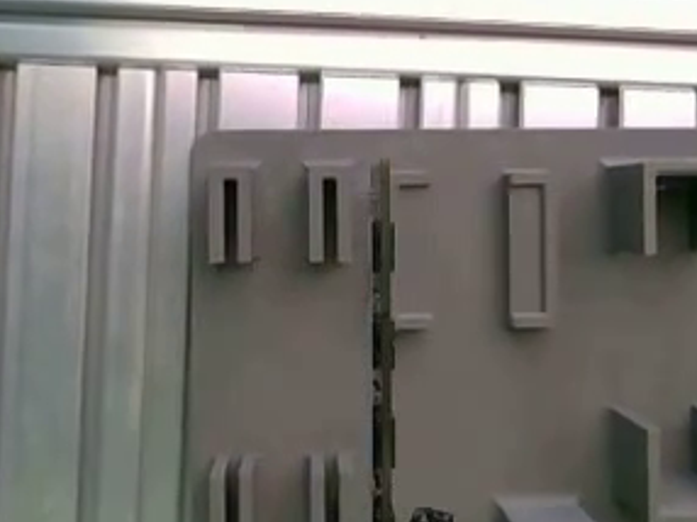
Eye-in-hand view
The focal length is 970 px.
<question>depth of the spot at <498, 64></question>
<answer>~14.9in</answer>
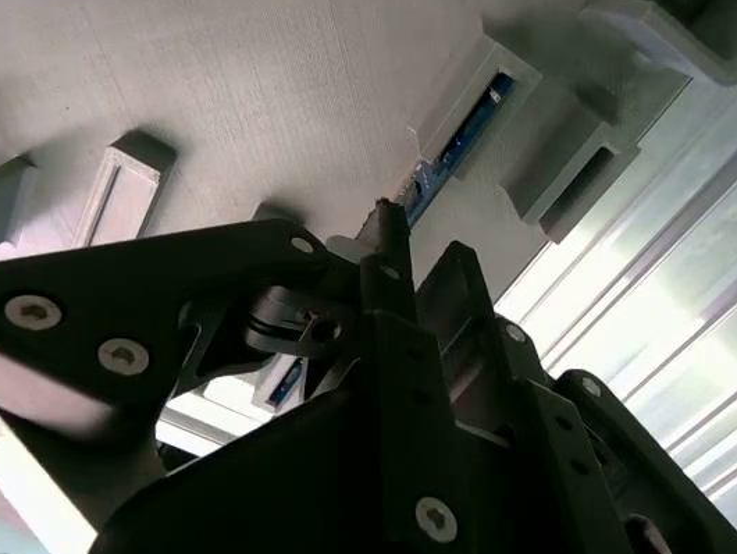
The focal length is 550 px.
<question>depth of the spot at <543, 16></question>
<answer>~6.1in</answer>
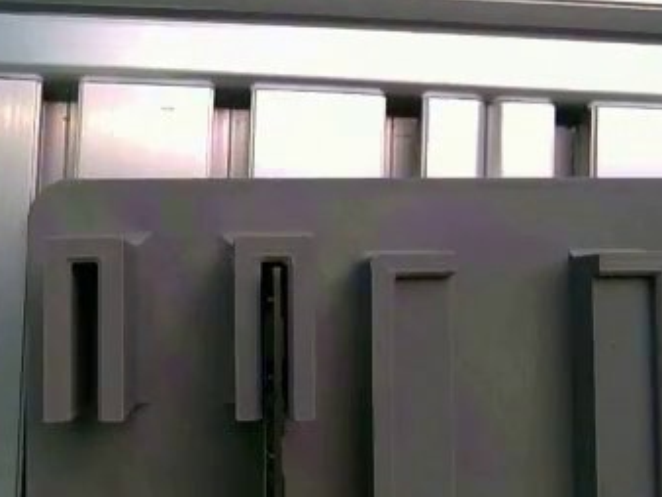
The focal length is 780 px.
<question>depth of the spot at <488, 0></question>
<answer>~7.4in</answer>
